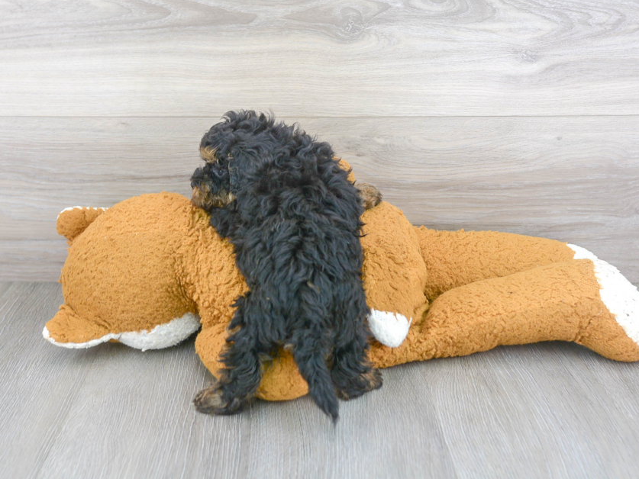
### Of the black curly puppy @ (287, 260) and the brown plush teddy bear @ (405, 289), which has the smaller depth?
the black curly puppy

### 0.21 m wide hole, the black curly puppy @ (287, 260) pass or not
yes

